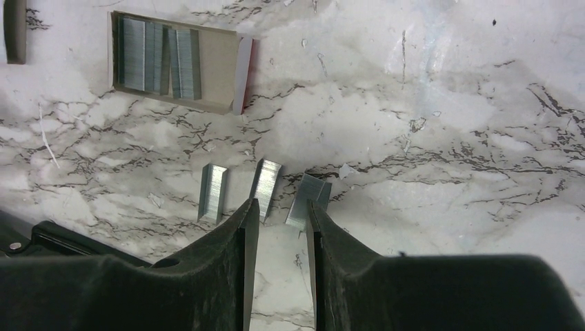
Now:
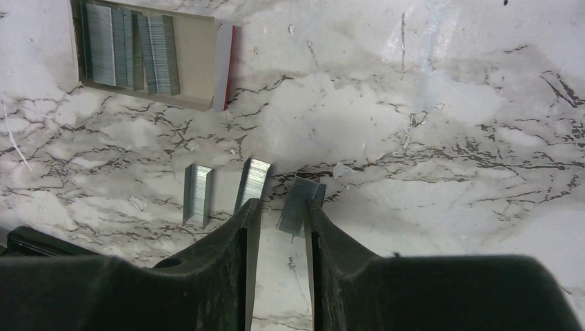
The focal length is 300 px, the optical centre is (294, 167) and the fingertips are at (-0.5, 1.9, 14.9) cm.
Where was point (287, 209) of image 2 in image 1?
[294, 207]
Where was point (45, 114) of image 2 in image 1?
[77, 115]
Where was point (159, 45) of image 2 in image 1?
[185, 55]
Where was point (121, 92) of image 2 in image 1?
[148, 96]
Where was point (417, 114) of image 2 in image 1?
[416, 121]
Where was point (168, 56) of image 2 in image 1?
[193, 65]
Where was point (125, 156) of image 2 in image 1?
[147, 156]
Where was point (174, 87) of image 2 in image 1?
[196, 93]
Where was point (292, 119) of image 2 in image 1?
[303, 124]
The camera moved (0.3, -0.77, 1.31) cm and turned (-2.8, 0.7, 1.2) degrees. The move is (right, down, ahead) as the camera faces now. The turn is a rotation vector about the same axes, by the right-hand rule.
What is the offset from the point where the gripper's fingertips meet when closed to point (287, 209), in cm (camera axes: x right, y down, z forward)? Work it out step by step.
Match in image 1: (294, 207)
Lens distortion: small
Without the rotation = (294, 207) rotated by (2.8, -0.7, -1.2) degrees = (291, 192)
Parallax in y = 192 - 209 = -17 px
Pixels from centre = 192 - 167 = 25 px
Depth = (focal length * move down - pixels from centre * move ahead) / parallax = (300 * (-0.77) - 25 * 1.31) / (-17) = (-231 - 32.75) / (-17) = -263.75 / (-17) = 15.5 cm
Right of the camera = (x - centre x) * depth / focal length = (287 - 294) * 15.5 / 300 = -0.4 cm
Down from the camera = (y - centre y) * depth / focal length = (209 - 167) * 15.5 / 300 = 2.2 cm
Offset = (right, down, depth) - fingertips = (-0.4, 2.2, 15.5) - (-0.5, 1.9, 14.9) = (0.1, 0.3, 0.6) cm
Between the fingers? yes
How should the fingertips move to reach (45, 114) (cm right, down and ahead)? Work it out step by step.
Match in image 1: (77, 115)
Lens distortion: small
Without the rotation = (77, 115) rotated by (2.8, -0.7, -1.2) degrees = (68, 104)
Parallax in x = 68 - 45 = 23 px
Pixels from centre = 68 - 294 = -226 px
Depth = (focal length * move right - pixels from centre * move ahead) / parallax = (300 * 0.3 - (-226) * 1.31) / 23 = (90 - (-296.06)) / 23 = 386.06 / 23 = 16.8 cm
Right of the camera ≈ -14.1 cm
Down from the camera ≈ -3.0 cm
Offset = (right, down, depth) - fingertips = (-14.1, -3.0, 16.8) - (-0.5, 1.9, 14.9) = (-13.6, -4.9, 1.9) cm
Between the fingers? no
